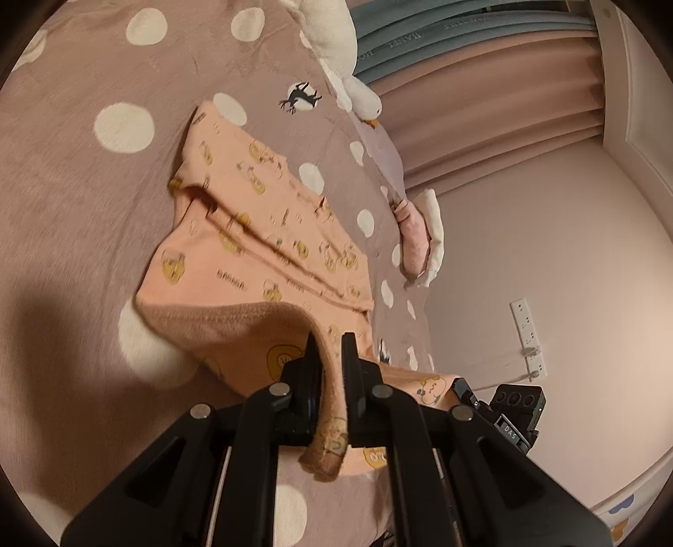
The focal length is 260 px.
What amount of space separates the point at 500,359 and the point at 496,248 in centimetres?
62.3

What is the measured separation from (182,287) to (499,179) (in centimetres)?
185.0

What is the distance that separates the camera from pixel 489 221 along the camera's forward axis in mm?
1357

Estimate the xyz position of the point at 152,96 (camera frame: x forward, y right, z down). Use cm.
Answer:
(18.1, -21.1, -20.4)

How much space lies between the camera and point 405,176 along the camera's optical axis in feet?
5.018

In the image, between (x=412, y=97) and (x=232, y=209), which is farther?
(x=412, y=97)

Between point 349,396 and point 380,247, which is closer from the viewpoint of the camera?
point 349,396

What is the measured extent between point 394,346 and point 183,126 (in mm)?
555

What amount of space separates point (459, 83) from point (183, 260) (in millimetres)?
1463

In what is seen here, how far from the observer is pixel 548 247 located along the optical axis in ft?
3.532

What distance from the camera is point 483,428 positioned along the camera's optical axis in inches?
2.20

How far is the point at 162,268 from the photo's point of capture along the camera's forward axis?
0.161m

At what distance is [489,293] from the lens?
1202mm

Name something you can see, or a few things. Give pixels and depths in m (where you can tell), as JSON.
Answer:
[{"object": "polka-dot bedspread", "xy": [84, 177]}, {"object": "small peach garment", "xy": [261, 248], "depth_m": 0.281}]

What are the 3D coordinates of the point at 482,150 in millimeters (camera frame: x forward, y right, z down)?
(1310, 914, -790)

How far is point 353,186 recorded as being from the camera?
0.569 metres

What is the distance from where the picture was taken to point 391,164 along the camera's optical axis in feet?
3.474

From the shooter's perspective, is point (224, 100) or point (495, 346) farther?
point (495, 346)
